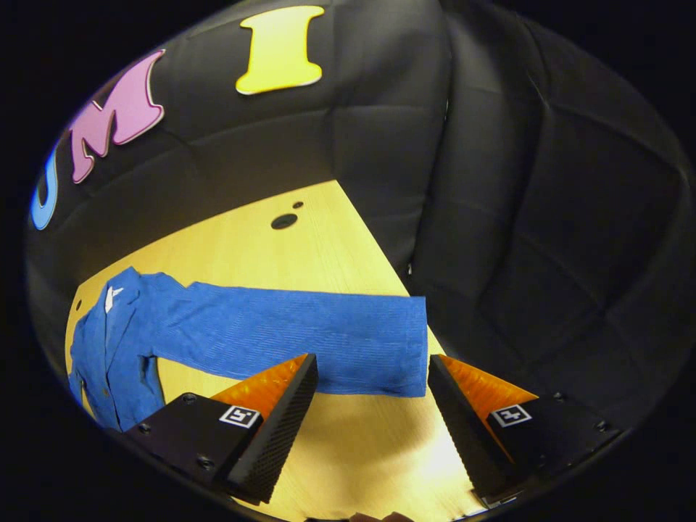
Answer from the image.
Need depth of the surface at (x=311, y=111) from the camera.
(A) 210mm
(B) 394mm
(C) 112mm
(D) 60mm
(B)
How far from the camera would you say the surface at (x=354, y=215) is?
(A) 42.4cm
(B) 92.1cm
(A)
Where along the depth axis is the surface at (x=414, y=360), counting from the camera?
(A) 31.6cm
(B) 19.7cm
(B)
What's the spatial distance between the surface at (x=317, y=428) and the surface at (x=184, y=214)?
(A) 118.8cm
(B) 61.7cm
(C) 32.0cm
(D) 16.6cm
(B)
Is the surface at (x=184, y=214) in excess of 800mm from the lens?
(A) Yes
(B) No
(B)
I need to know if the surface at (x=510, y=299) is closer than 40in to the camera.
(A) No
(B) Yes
(B)
